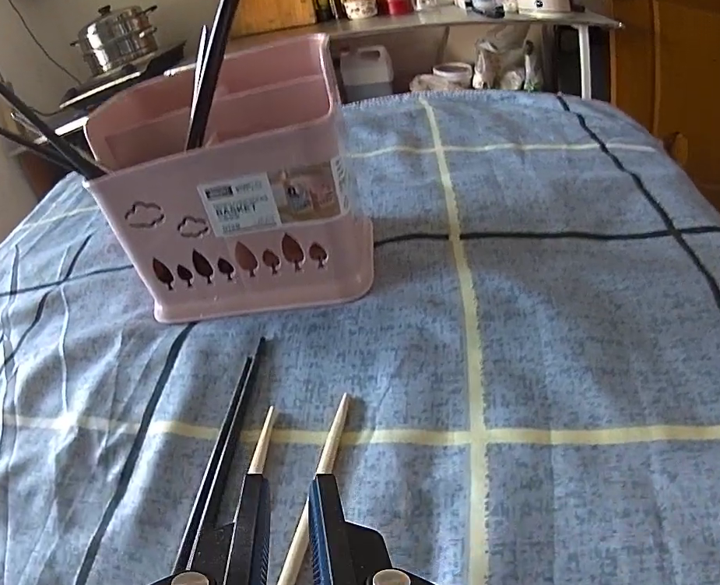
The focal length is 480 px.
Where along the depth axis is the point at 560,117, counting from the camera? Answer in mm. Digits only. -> 460
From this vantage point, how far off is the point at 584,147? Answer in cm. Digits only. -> 40.3
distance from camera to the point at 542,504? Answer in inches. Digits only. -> 6.5
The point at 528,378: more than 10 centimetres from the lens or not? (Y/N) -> Y.
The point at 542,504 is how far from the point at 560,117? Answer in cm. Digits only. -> 42.5
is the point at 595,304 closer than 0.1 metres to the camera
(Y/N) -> N.
